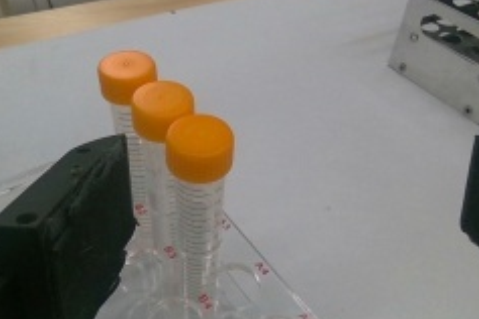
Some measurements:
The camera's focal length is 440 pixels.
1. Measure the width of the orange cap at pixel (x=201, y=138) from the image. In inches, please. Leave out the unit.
0.8
